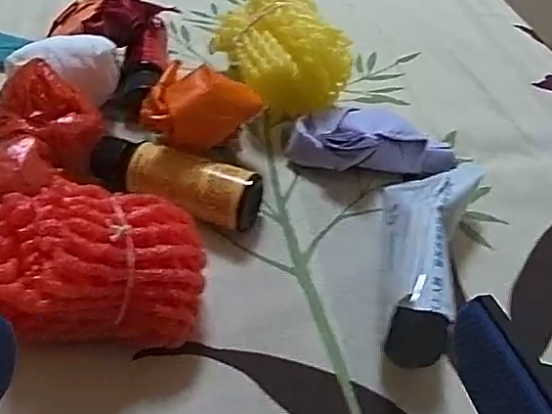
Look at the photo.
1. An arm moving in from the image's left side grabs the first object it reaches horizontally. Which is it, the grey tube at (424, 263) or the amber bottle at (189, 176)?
the amber bottle
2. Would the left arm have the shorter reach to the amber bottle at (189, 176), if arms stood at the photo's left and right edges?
yes
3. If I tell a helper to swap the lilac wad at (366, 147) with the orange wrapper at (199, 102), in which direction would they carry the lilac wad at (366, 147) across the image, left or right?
left
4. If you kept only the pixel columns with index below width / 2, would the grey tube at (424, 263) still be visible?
no
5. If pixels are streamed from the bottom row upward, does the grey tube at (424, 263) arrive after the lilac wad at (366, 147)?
no
